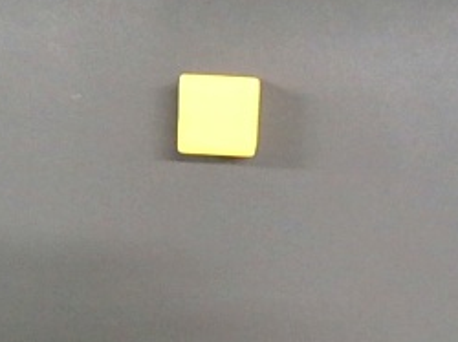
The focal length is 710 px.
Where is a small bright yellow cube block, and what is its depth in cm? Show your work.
Location: (217, 105)
Edges: (178, 115), (259, 115)
Span in pixels = 259 - 178 = 81 px
Physical span ≈ 5.2 cm
Depth = focal length * physical span / span in pixels = 710 * 5.2 / 81 = 45.6 cm
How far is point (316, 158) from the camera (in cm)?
50.6
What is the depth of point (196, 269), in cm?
52.5
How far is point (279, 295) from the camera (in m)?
0.527
